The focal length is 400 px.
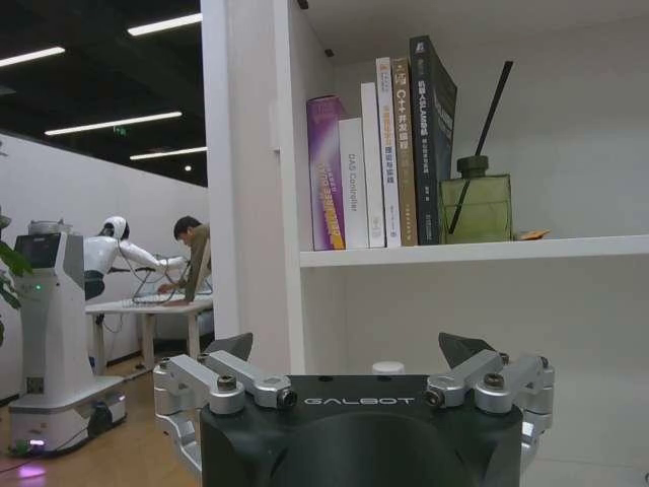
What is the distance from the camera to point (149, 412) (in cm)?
272.2

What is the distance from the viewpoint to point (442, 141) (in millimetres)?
578

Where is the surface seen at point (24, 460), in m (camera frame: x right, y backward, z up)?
(-1.666, -2.226, -1.175)

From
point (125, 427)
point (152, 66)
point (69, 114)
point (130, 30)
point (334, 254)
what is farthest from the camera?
point (69, 114)

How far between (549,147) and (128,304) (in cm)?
339.7

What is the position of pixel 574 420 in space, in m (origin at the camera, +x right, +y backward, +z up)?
(0.385, -0.617, -0.267)

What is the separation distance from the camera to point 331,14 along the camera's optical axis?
21.91 inches

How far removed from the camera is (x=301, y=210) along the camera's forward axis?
0.494 m

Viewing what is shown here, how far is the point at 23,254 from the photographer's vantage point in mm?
2287

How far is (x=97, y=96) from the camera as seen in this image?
6436 millimetres

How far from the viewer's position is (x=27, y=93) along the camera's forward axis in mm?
5702

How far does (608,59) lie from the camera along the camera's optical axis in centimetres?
60.4

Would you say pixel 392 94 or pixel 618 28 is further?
pixel 618 28

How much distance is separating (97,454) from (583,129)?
2684mm

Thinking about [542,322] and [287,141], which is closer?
[287,141]

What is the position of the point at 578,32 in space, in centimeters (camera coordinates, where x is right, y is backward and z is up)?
(38.7, -61.3, 32.9)

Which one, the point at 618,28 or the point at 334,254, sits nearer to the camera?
the point at 334,254

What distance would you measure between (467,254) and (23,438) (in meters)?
2.743

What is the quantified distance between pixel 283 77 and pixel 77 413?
8.339 ft

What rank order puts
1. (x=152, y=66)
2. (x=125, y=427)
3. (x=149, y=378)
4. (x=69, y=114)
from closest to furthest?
(x=125, y=427), (x=149, y=378), (x=152, y=66), (x=69, y=114)

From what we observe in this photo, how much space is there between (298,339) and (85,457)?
239.4 cm

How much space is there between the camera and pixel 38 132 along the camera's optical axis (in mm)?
6484

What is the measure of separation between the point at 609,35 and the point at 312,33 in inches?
17.58
